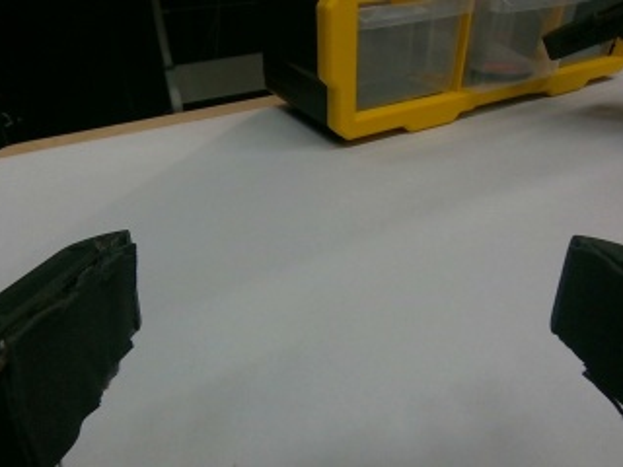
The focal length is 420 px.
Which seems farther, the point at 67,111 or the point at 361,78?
the point at 67,111

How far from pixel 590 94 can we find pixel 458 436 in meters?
0.451

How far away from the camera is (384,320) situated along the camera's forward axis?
0.650 ft

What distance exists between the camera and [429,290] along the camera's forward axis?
0.213 meters

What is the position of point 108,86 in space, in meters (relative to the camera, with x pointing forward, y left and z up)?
(1.504, 0.732, 0.529)

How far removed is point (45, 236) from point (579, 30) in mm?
441

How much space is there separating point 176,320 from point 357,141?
0.766ft

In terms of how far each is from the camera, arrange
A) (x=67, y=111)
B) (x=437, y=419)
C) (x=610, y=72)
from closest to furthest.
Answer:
(x=437, y=419) < (x=610, y=72) < (x=67, y=111)

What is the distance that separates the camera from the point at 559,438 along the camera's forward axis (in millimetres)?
150

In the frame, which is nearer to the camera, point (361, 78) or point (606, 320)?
point (606, 320)

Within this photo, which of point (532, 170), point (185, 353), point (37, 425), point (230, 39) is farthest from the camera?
point (230, 39)

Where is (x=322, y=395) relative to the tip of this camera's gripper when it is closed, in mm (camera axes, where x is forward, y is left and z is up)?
(55, 4, -62)

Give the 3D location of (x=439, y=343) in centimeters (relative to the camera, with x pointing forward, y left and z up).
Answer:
(18.6, -5.6, -4.8)

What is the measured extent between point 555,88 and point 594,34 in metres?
0.104

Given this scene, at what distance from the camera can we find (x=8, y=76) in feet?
4.420

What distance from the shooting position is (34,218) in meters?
0.282

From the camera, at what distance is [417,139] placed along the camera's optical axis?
372 mm

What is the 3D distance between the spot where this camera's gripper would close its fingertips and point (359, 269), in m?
0.120

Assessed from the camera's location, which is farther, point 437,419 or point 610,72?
point 610,72

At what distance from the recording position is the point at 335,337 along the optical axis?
0.191m

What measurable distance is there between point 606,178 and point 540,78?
17.7 cm

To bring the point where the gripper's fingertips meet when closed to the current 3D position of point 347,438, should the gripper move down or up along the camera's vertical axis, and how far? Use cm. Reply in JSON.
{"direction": "down", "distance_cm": 7.2}

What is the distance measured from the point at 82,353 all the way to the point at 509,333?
6.93 inches

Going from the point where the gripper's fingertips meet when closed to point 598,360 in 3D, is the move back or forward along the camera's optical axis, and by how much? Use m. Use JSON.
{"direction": "back", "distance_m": 0.032}

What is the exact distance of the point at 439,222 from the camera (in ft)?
0.863

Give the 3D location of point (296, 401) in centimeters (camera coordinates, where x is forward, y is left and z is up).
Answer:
(16.5, 0.6, -6.6)

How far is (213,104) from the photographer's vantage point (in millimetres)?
1739
